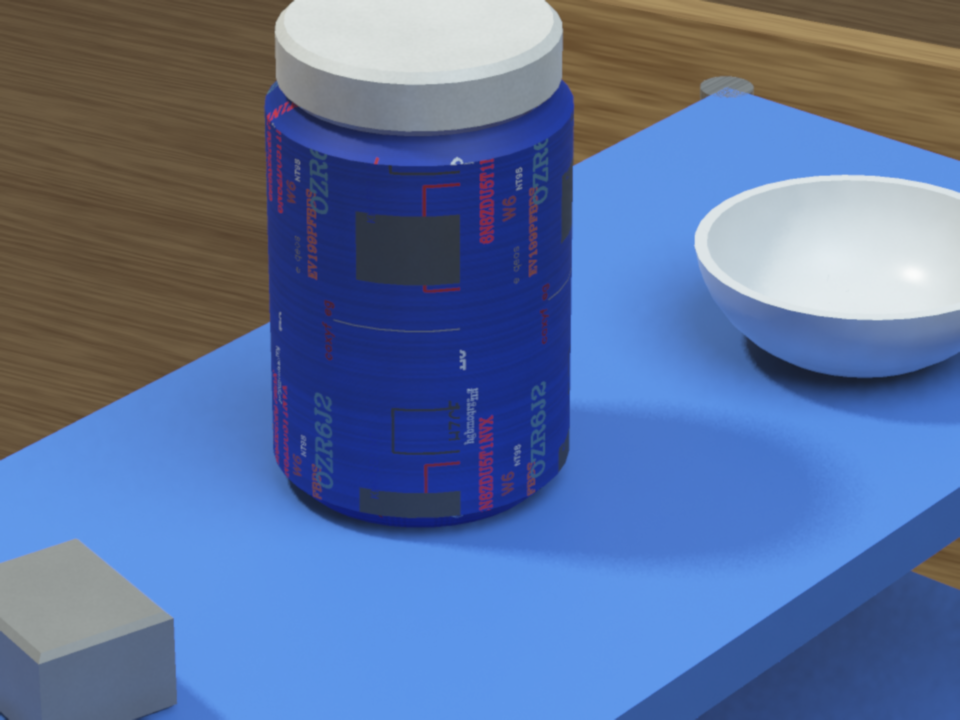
estimated depth of point (703, 404) - 963 millimeters.
estimated depth of the jar at (420, 255) - 872 millimeters.
measured distance the bowl at (839, 270) to the jar at (420, 255) - 175 millimeters.
camera-to-bowl at (839, 270) distance - 1012 millimeters.
3D distance between point (639, 574) and point (473, 416) - 51 millimeters.
point (486, 680) compared to point (141, 170), nearer - Point (486, 680).
point (639, 574) distance from lens - 892 millimeters.
